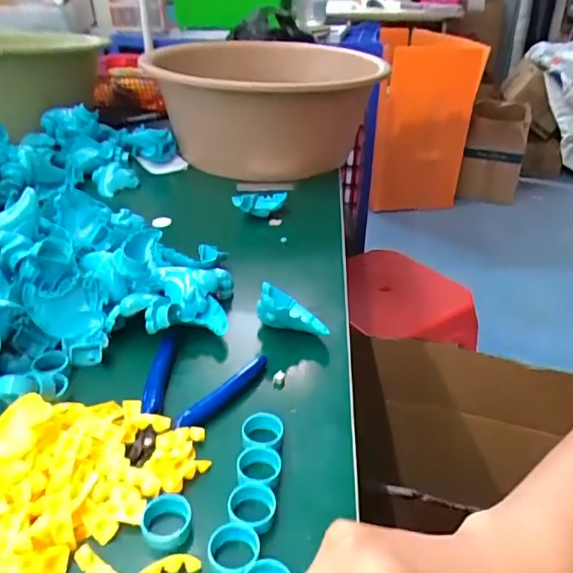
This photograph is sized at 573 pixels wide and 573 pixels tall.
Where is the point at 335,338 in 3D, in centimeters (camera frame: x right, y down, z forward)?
(3.9, 4.1, 40.9)

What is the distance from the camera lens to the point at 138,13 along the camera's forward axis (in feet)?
3.51

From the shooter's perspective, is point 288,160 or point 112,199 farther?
point 288,160

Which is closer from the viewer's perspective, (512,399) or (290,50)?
(512,399)

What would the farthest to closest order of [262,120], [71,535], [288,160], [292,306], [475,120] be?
[475,120] > [288,160] > [262,120] > [292,306] > [71,535]

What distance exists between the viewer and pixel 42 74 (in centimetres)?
72.1

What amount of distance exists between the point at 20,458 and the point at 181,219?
0.35 m

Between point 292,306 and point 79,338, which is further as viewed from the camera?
point 292,306

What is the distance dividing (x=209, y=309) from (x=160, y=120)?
58.8 cm

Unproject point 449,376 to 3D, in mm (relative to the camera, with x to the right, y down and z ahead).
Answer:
(228, 125, 719)

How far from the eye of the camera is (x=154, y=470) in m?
0.29

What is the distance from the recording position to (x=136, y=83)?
913 millimetres

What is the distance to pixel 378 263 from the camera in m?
1.01

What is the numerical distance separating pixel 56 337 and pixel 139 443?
4.69 inches

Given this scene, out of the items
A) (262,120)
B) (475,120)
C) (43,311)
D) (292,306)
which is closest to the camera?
(43,311)

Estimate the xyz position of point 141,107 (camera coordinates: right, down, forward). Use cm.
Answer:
(-27.0, -33.4, 96.0)

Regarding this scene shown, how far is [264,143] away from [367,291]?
0.35 meters

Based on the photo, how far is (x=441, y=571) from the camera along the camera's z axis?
175 millimetres

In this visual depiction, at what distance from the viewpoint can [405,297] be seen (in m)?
0.97

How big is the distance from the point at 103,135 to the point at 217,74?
0.33m

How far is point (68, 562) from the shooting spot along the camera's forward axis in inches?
10.01

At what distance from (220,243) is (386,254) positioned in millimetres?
531

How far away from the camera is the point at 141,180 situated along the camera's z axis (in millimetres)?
680
